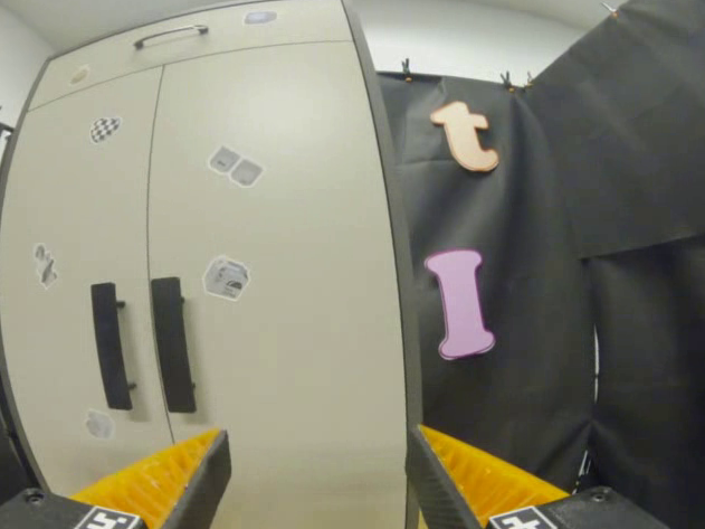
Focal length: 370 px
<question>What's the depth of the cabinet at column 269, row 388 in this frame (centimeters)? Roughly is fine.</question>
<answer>32 cm.</answer>
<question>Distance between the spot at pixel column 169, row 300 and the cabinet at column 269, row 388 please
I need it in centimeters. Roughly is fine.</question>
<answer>14 cm.</answer>
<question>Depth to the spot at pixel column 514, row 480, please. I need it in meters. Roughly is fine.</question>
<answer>0.09 m.</answer>
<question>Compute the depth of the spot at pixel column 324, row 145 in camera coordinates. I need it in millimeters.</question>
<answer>357 mm.</answer>
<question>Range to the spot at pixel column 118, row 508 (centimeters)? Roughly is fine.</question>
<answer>6 cm.</answer>
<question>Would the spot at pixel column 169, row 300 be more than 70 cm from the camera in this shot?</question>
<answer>No.</answer>
